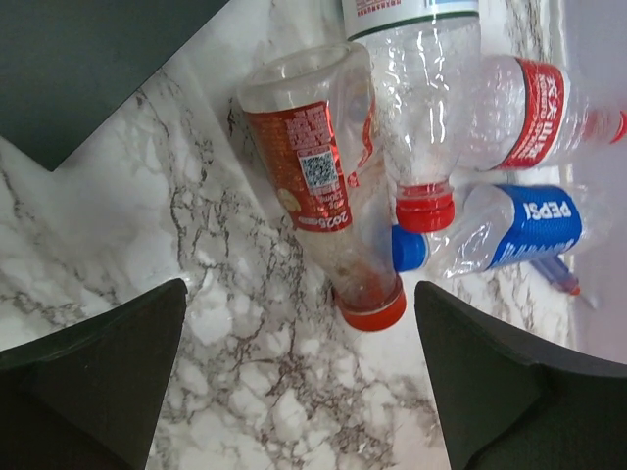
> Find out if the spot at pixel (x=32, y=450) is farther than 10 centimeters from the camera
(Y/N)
N
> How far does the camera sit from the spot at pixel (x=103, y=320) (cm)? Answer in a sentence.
From the lens, the spot at pixel (x=103, y=320) is about 10.0 centimeters away.
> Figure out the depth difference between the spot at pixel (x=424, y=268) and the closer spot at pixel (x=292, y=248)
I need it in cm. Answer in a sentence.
The additional distance from the camera to the spot at pixel (x=424, y=268), beyond the spot at pixel (x=292, y=248), is 6.9 centimeters.
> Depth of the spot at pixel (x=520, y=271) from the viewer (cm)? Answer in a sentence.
The camera is separated from the spot at pixel (x=520, y=271) by 37.1 centimeters.
